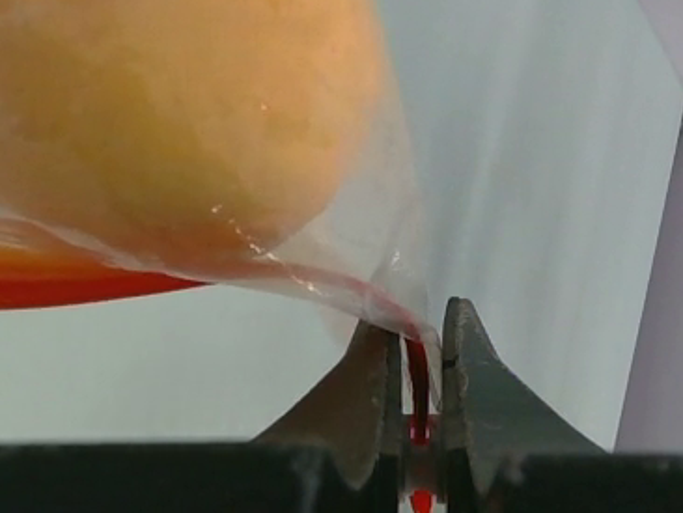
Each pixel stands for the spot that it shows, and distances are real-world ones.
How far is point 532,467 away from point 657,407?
3.134 feet

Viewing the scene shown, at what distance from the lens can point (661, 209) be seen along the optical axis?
33.54 inches

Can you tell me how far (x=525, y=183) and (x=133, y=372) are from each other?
334mm

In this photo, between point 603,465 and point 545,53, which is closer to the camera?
point 603,465

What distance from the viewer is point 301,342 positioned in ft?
1.119

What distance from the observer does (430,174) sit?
40.5cm

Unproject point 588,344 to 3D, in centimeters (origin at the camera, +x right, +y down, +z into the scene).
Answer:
(24.4, 8.6, 70.2)

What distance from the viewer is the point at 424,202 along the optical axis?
0.406m

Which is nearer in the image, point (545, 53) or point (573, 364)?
point (545, 53)

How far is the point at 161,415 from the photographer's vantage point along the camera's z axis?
285 mm

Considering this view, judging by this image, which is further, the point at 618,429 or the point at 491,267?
the point at 618,429

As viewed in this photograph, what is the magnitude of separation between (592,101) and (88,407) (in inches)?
19.26

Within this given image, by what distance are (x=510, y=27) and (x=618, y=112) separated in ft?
0.847

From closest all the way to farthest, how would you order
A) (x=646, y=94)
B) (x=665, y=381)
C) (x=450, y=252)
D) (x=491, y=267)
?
(x=450, y=252) < (x=491, y=267) < (x=646, y=94) < (x=665, y=381)

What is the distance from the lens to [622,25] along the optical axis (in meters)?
0.632

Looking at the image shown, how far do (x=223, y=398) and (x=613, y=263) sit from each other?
21.04 inches

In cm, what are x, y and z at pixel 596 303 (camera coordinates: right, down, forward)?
(25.2, 4.6, 70.0)

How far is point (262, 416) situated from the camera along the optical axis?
0.328m

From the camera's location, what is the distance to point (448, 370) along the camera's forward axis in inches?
4.14

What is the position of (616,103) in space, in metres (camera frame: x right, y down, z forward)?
(0.259, -0.146, 0.656)

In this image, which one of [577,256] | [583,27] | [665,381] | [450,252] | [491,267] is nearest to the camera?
[450,252]

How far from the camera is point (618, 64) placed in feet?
2.113

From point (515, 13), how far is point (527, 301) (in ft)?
0.712
